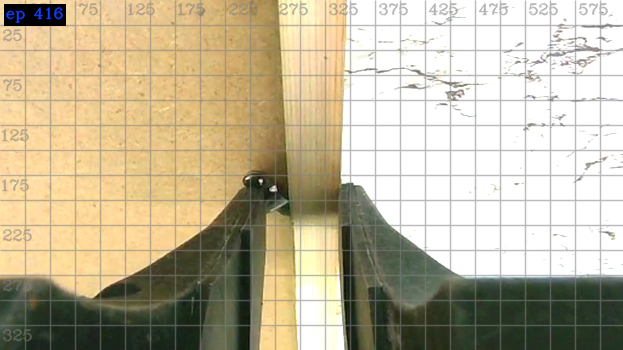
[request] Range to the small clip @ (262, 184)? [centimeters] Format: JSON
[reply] {"estimate_cm": 14.6}
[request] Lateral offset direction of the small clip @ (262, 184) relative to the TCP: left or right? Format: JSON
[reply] {"estimate": "left"}
